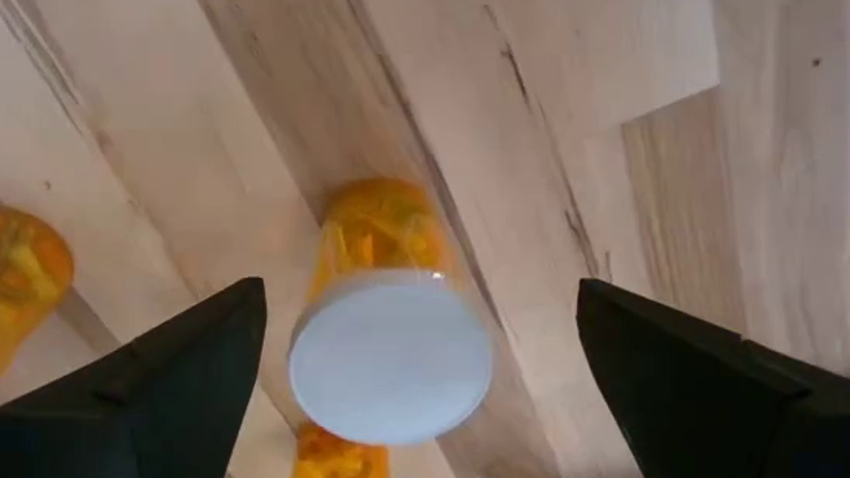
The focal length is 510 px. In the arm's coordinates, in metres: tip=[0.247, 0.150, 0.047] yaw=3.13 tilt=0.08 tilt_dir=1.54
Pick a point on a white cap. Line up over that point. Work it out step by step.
White cap: pixel (391, 354)
Going straight down, the gripper lands at: (429, 297)
Offset right in the image ≈ -0.009 m
Offset up in the image ≈ -0.011 m
Image right, in the arm's axes = (cos(yaw), sin(yaw)) = (cos(3.13), sin(3.13)) = (-1.000, 0.012)
Image up, in the arm's axes = (-sin(yaw), cos(yaw)) = (-0.012, -1.000)
Move = offset right · image right + offset up · image up = -0.009 · (-1.000, 0.012) + (-0.011) · (-0.012, -1.000) = (0.009, 0.011) m
New position = tip + move = (0.247, 0.150) + (0.009, 0.011) = (0.256, 0.161) m
Length of the move = √(0.009² + 0.011²) = 0.014 m
Lined up to begin with (within 0.02 m)? 0.014 < 0.02, so yes
